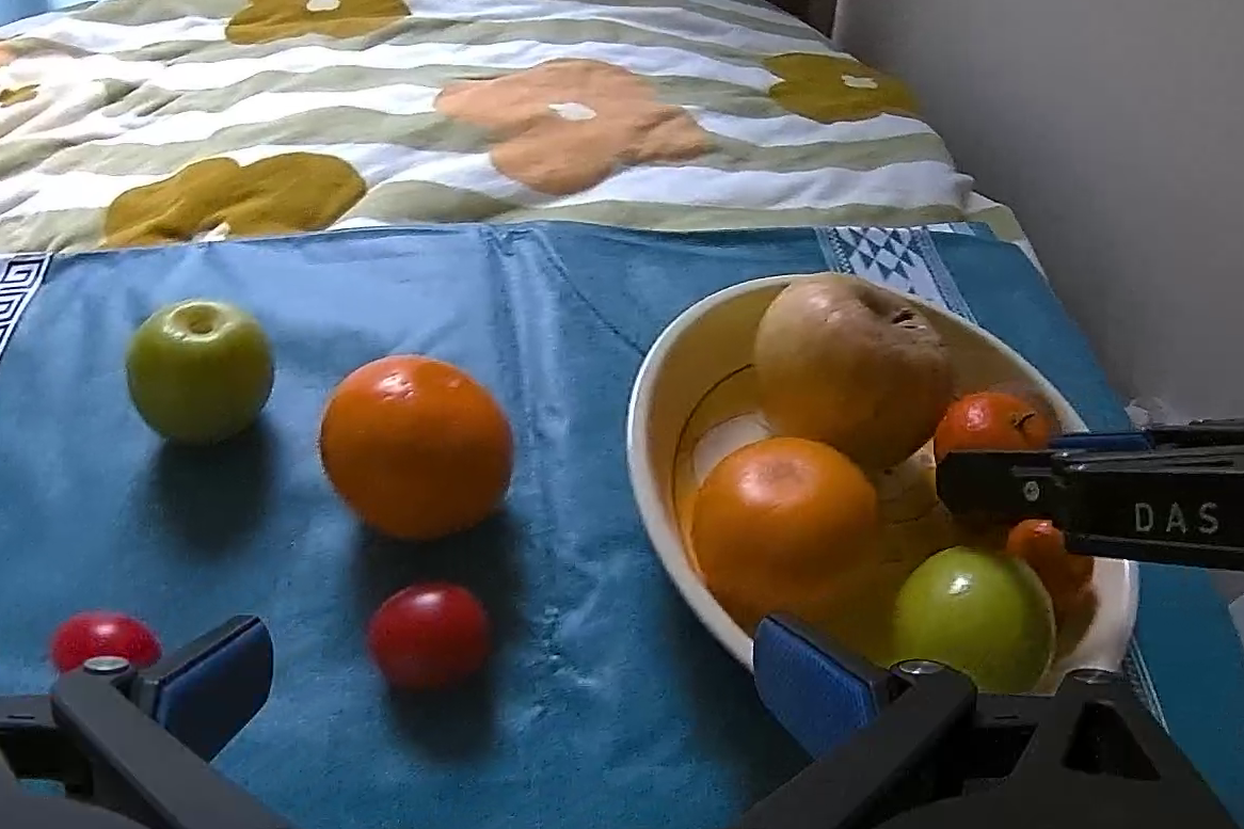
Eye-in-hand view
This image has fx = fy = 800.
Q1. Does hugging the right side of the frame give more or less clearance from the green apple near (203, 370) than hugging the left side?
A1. more

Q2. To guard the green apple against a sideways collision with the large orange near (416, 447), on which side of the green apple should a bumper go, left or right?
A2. right

